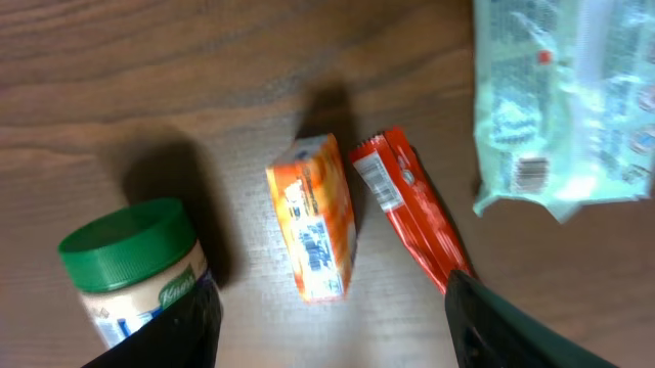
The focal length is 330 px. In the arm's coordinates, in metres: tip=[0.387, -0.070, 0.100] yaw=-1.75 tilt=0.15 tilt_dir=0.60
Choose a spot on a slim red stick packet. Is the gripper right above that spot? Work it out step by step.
Slim red stick packet: pixel (385, 162)
Where the gripper would land: (340, 212)
Gap right in the picture ≈ 0.023 m
Gap up in the picture ≈ 0.014 m
Picture right, in the arm's axes = (cos(yaw), sin(yaw)) = (cos(-1.75), sin(-1.75)) = (-0.178, -0.984)
Picture up, in the arm's axes = (-sin(yaw), cos(yaw)) = (0.984, -0.178)
Move = gap right × picture right + gap up × picture up = 0.023 × (-0.178, -0.984) + 0.014 × (0.984, -0.178) = (0.010, -0.025) m
New position = tip + move = (0.387, -0.070) + (0.010, -0.025) = (0.397, -0.095) m
Length of the move = √(0.010² + (-0.025)²) = 0.027 m
Lined up (within 0.02 m)? 0.027 ≥ 0.02, so no
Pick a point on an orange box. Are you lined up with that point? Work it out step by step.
Orange box: pixel (305, 177)
Where the gripper would land: (340, 212)
Gap right in the picture ≈ -0.015 m
Gap up in the picture ≈ 0.020 m
Picture right, in the arm's axes = (cos(yaw), sin(yaw)) = (cos(-1.75), sin(-1.75)) = (-0.178, -0.984)
Picture up, in the arm's axes = (-sin(yaw), cos(yaw)) = (0.984, -0.178)
Move = gap right × picture right + gap up × picture up = -0.015 × (-0.178, -0.984) + 0.020 × (0.984, -0.178) = (0.022, 0.011) m
New position = tip + move = (0.387, -0.070) + (0.022, 0.011) = (0.409, -0.059) m
Length of the move = √(0.022² + 0.011²) = 0.025 m
Lined up (within 0.02 m)? 0.025 ≥ 0.02, so no
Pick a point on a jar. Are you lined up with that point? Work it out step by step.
Jar: pixel (133, 257)
Where the gripper would land: (340, 212)
Gap right in the picture ≈ -0.102 m
Gap up in the picture ≈ -0.025 m
Picture right, in the arm's axes = (cos(yaw), sin(yaw)) = (cos(-1.75), sin(-1.75)) = (-0.178, -0.984)
Picture up, in the arm's axes = (-sin(yaw), cos(yaw)) = (0.984, -0.178)
Move = gap right × picture right + gap up × picture up = -0.102 × (-0.178, -0.984) + (-0.025) × (0.984, -0.178) = (-0.006, 0.105) m
New position = tip + move = (0.387, -0.070) + (-0.006, 0.105) = (0.381, 0.035) m
Length of the move = √((-0.006)² + 0.105²) = 0.105 m
Lined up (within 0.02 m)? 0.105 ≥ 0.02, so no
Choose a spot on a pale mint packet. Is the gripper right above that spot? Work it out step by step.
Pale mint packet: pixel (565, 50)
Where the gripper would land: (340, 212)
Gap right in the picture ≈ 0.094 m
Gap up in the picture ≈ 0.073 m
Picture right, in the arm's axes = (cos(yaw), sin(yaw)) = (cos(-1.75), sin(-1.75)) = (-0.178, -0.984)
Picture up, in the arm's axes = (-sin(yaw), cos(yaw)) = (0.984, -0.178)
Move = gap right × picture right + gap up × picture up = 0.094 × (-0.178, -0.984) + 0.073 × (0.984, -0.178) = (0.055, -0.105) m
New position = tip + move = (0.387, -0.070) + (0.055, -0.105) = (0.442, -0.175) m
Length of the move = √(0.055² + (-0.105)²) = 0.119 m
Lined up (within 0.02 m)? 0.119 ≥ 0.02, so no
